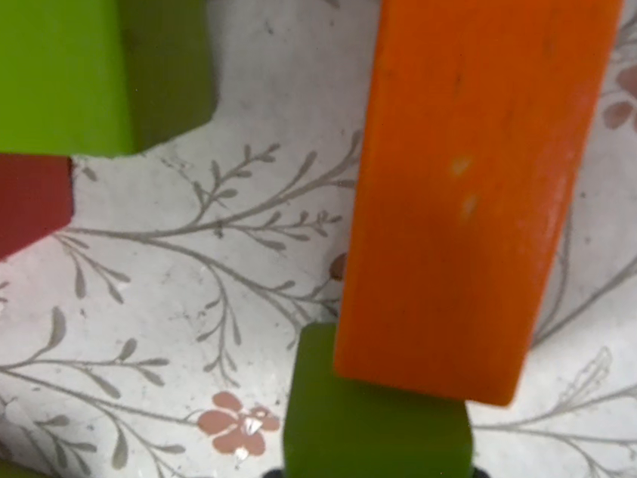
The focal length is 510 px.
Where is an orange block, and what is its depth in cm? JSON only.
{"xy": [497, 32], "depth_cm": 6.3}
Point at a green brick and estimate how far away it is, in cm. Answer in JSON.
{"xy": [376, 445], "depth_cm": 7.7}
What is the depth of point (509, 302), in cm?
7.4
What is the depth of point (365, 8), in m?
0.091
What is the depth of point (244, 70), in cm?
9.7
